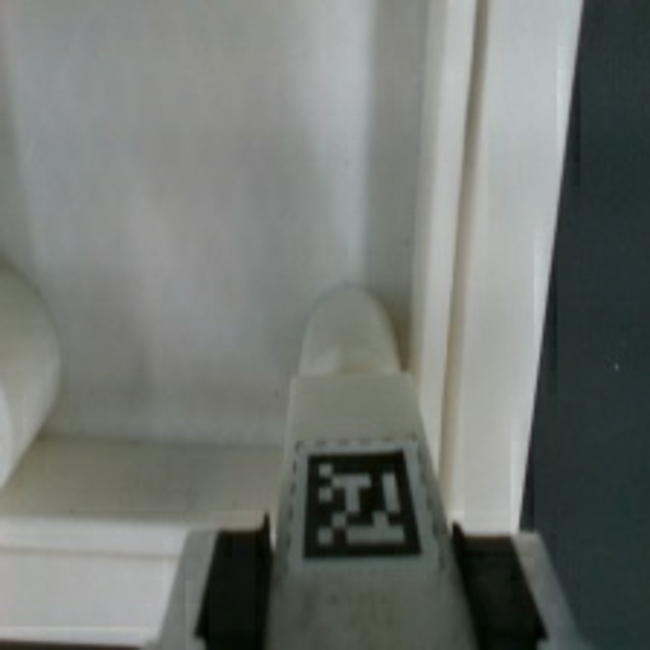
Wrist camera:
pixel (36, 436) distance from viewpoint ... 161 mm
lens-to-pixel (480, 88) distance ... 108 mm
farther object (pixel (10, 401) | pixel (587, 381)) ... pixel (587, 381)
